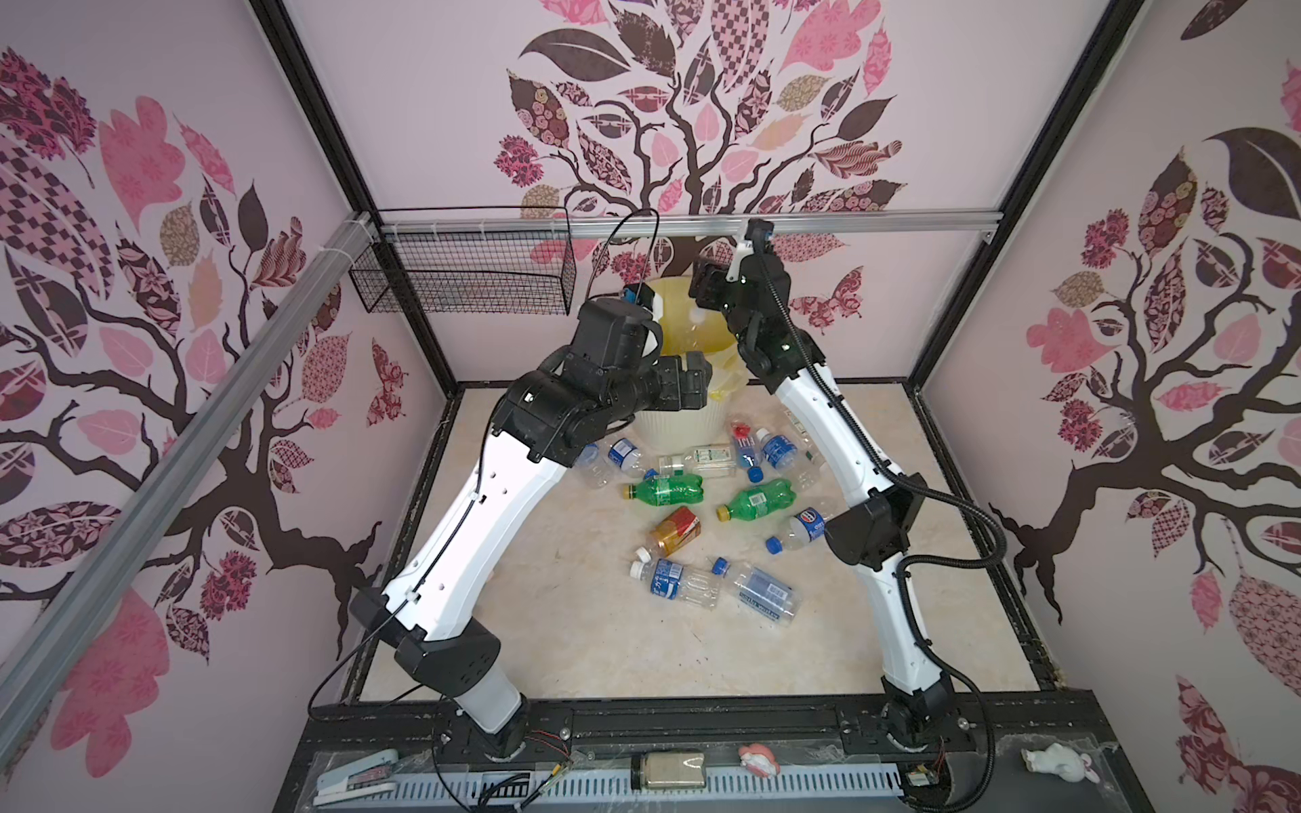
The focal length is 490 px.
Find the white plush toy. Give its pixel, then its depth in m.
(1061, 761), 0.705 m
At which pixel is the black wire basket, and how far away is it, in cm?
(467, 262), 96.2 cm
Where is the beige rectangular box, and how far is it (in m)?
(662, 770), 0.690 m
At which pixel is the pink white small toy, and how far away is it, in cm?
(758, 758), 68.4 cm
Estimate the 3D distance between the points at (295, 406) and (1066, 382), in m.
1.243
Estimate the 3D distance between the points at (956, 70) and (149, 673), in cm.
180.4
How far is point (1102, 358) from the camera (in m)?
0.755
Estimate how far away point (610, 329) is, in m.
0.439
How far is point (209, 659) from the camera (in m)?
0.606
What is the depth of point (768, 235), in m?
0.678
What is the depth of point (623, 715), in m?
0.781
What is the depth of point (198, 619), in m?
0.595
